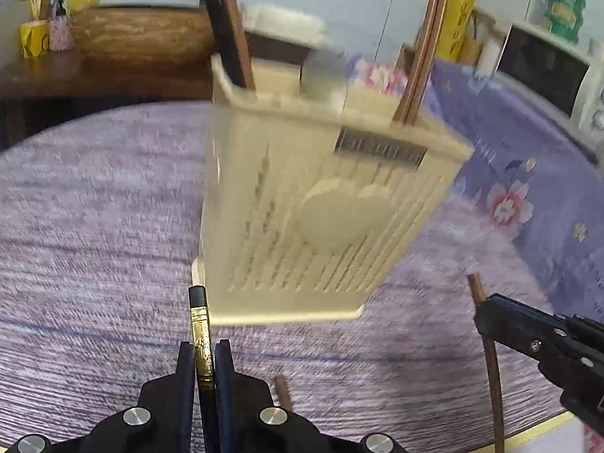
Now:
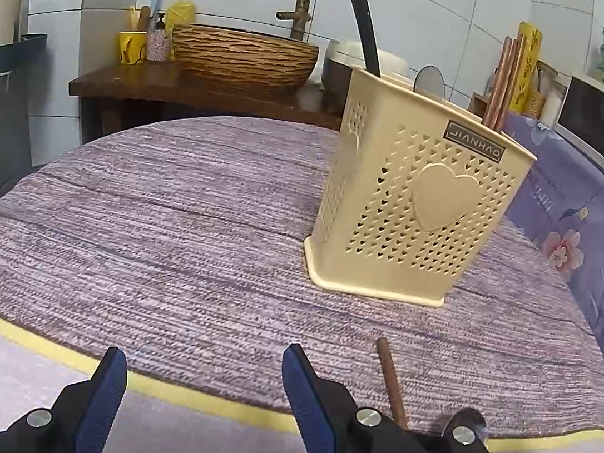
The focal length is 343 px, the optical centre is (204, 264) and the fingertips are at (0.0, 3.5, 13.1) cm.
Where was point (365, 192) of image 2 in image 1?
[237, 229]
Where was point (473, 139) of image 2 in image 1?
[378, 145]
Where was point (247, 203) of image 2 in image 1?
[129, 224]
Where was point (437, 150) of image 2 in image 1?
[328, 168]
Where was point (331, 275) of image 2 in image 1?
[220, 309]
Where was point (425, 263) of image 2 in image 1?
[330, 284]
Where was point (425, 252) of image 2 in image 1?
[328, 273]
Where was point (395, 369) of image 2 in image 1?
[296, 411]
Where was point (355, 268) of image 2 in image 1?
[245, 300]
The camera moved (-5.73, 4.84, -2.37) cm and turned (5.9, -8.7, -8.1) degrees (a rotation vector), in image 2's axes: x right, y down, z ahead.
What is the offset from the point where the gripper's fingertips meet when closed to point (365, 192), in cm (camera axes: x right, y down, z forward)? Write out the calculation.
In image 1: (237, 229)
Lens distortion: too large to triangulate
Depth by eye ≈ 19.1 cm
Right of the camera ≈ 9.9 cm
Down from the camera ≈ -4.5 cm
From the fingertips = (right, down, depth) - fingertips = (9.9, -4.5, 19.1) - (0.0, 3.5, 13.1) = (9.9, -8.0, 6.0) cm
Between the fingers? no
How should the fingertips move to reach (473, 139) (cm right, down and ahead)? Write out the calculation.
In image 1: (378, 145)
Lens distortion: too large to triangulate
Depth by eye ≈ 14.9 cm
Right of the camera ≈ 16.3 cm
Down from the camera ≈ -7.6 cm
From the fingertips = (right, down, depth) - fingertips = (16.3, -7.6, 14.9) - (0.0, 3.5, 13.1) = (16.3, -11.1, 1.8) cm
Between the fingers? no
